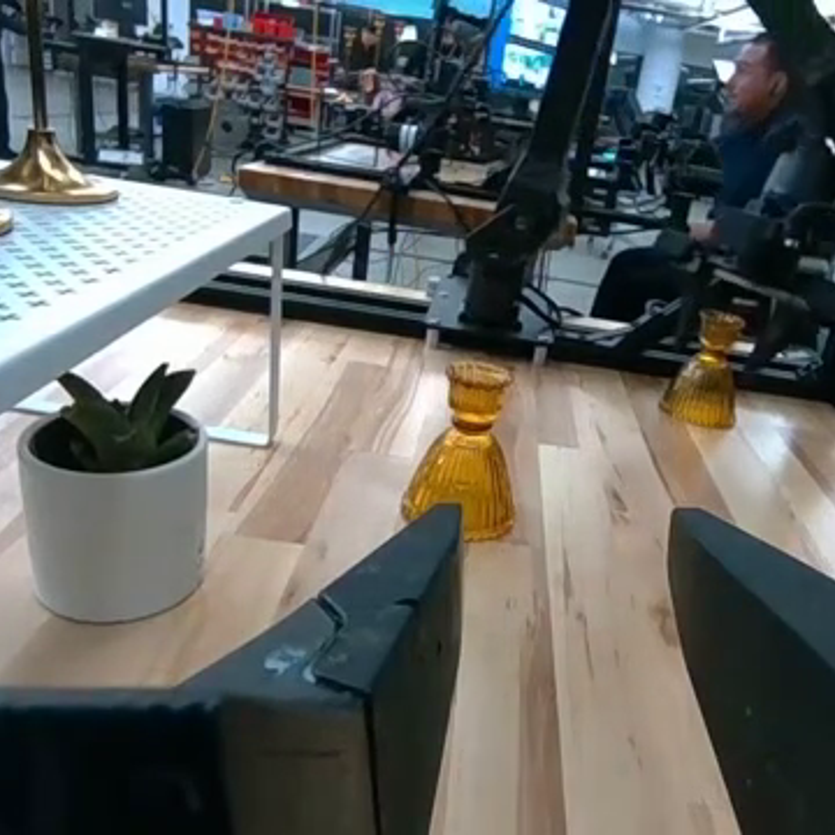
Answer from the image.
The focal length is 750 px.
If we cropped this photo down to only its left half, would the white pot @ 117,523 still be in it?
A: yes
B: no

A: yes

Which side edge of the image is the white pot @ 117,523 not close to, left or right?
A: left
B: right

B: right

